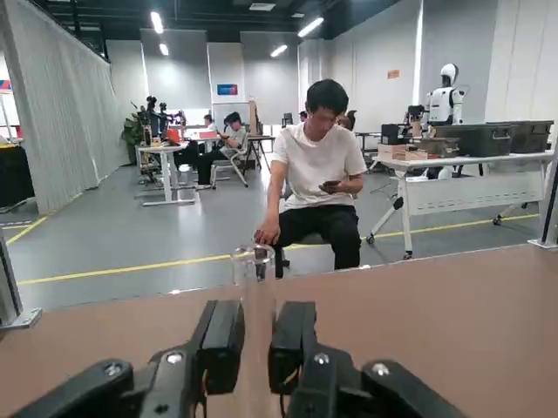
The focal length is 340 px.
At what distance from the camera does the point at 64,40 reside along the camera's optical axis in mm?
4759

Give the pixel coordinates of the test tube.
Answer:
(255, 287)

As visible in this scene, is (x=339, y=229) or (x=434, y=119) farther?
(x=434, y=119)

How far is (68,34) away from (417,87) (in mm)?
5295

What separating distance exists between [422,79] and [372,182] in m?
1.775

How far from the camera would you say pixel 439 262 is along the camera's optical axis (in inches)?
28.51

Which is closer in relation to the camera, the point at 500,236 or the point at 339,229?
the point at 339,229

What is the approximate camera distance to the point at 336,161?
5.357ft

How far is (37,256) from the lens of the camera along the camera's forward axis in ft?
9.217

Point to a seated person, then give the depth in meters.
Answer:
(316,173), 1.638 meters

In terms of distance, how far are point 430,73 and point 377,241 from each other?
3482 mm

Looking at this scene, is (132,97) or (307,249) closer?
(307,249)

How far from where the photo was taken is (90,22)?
5950 millimetres

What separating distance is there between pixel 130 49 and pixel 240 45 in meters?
2.005

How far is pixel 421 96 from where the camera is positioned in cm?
523.6

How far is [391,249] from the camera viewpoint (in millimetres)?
2707

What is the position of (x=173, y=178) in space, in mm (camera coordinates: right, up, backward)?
(-1635, 525, -5113)

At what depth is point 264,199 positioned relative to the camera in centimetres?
441.7

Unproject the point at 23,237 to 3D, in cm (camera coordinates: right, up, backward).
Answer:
(-253.3, -24.3, -328.4)
